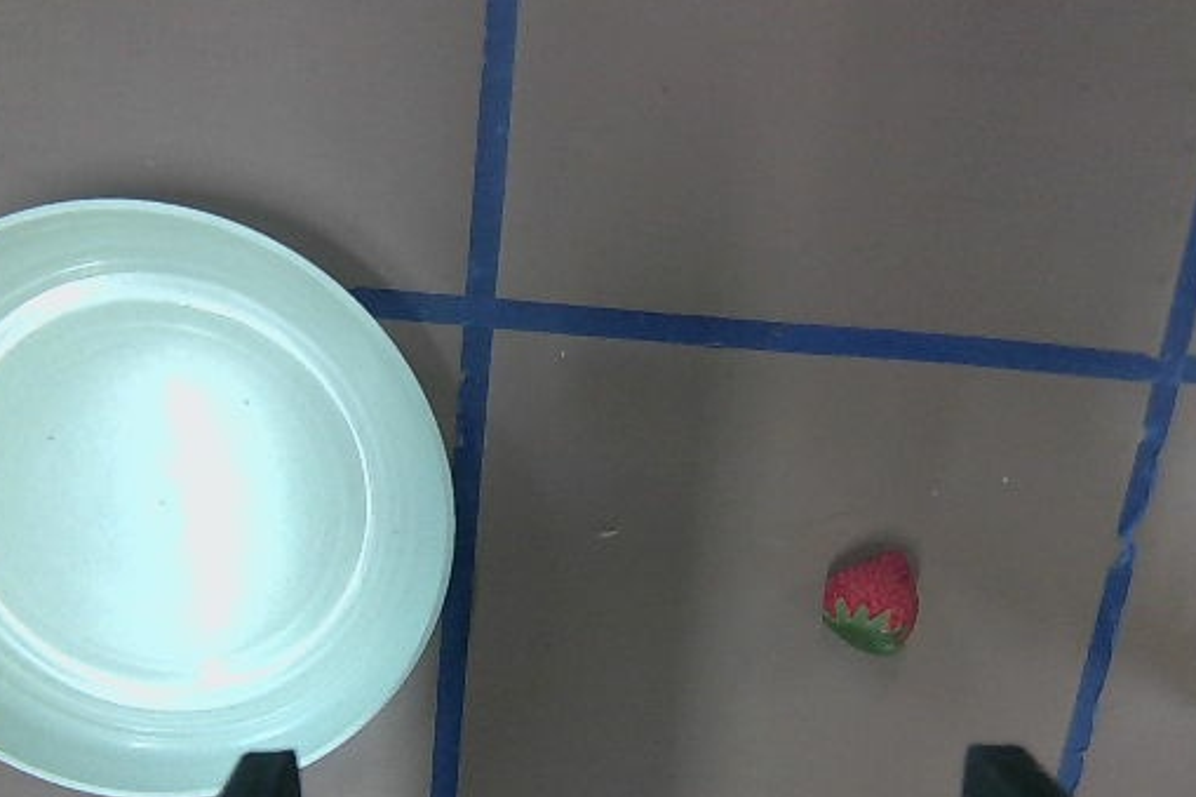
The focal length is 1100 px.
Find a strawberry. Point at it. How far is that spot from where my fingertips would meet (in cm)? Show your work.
Where the fingertips would meet: pixel (629, 777), depth ≈ 15.9 cm
Strawberry: pixel (868, 595), depth ≈ 37.2 cm
Ahead = object depth - fingertip depth = 37.2 - 15.9 = 21.3 cm
Right of the fingertips ≈ 9.6 cm
Down from the fingertips ≈ -1.0 cm
Total distance = √(ahead² + right² + down²) = √(21.3² + 9.6² + (-1.0)²) = 23.4 cm
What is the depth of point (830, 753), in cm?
41.3
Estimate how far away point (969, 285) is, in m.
0.37
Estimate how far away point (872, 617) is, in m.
0.37
